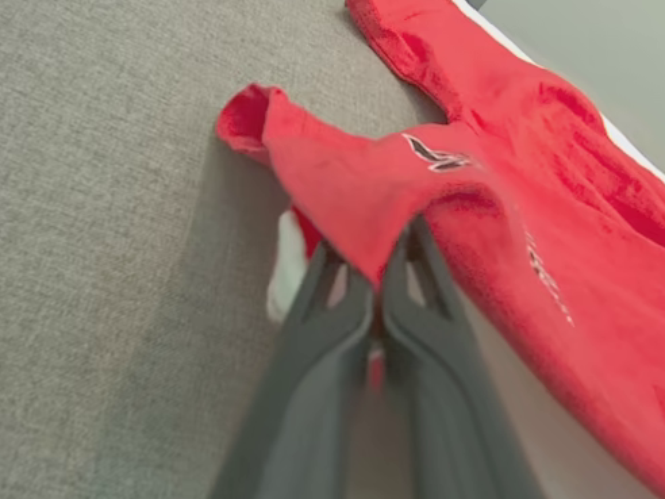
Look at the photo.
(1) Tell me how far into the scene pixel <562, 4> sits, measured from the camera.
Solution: It's 717 mm away.
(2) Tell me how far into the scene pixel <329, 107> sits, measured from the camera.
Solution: It's 251 mm away.
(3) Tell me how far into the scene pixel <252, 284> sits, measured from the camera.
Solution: It's 188 mm away.
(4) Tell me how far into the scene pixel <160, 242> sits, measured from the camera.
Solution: It's 179 mm away.
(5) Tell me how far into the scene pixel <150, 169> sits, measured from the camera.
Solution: It's 189 mm away.
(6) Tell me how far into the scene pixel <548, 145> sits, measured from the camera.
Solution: It's 293 mm away.
